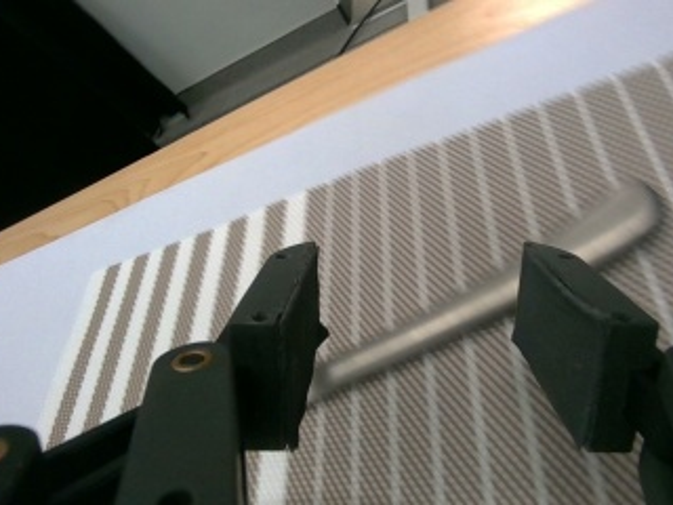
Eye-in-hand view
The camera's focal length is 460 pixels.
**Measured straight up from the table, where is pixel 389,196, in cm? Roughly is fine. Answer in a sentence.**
Measured up from the table, pixel 389,196 is at 0 centimeters.

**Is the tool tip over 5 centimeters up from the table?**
No

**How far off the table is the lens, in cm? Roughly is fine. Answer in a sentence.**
The lens's height over the table is 13 centimeters.

